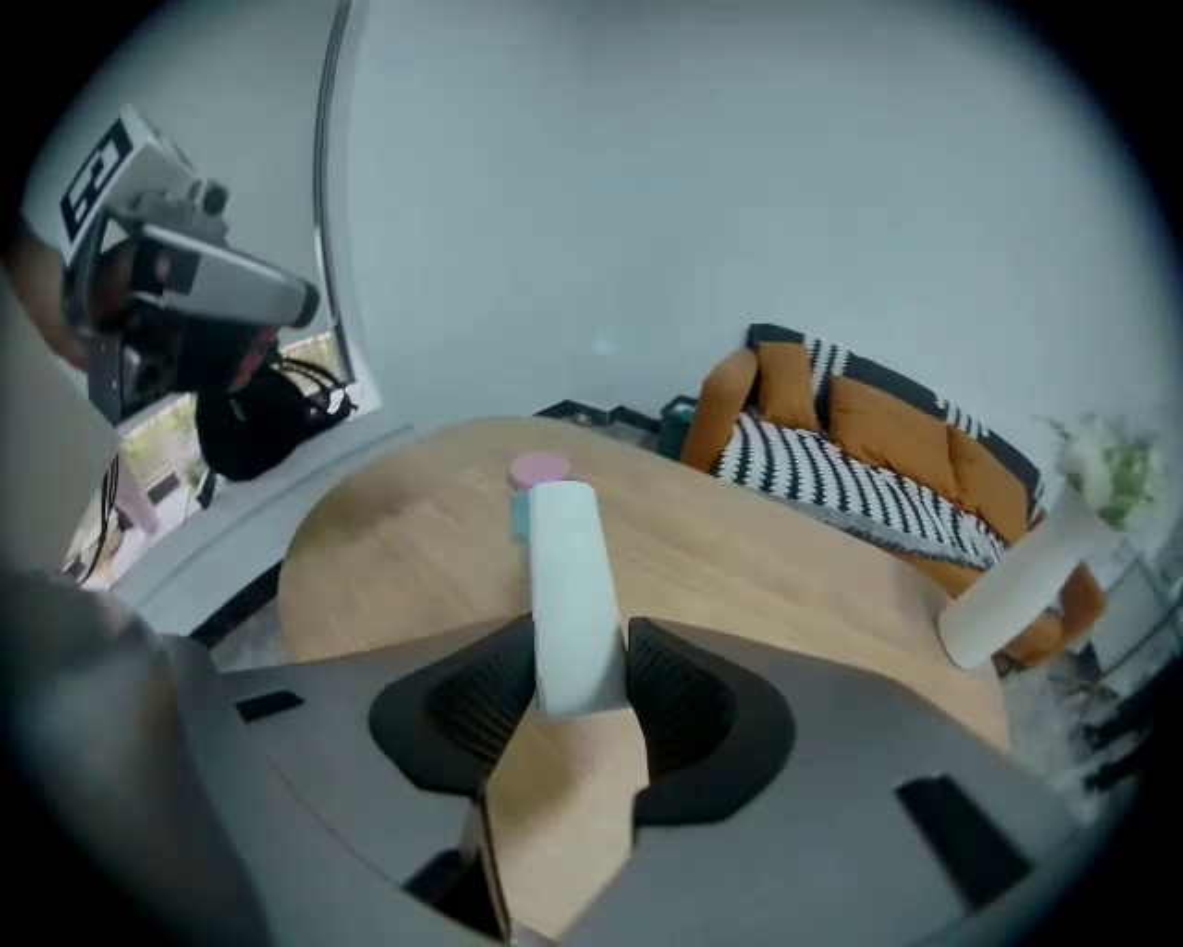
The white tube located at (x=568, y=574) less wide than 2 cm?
No
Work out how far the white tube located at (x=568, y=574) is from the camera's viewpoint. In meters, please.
0.111 m, roughly.
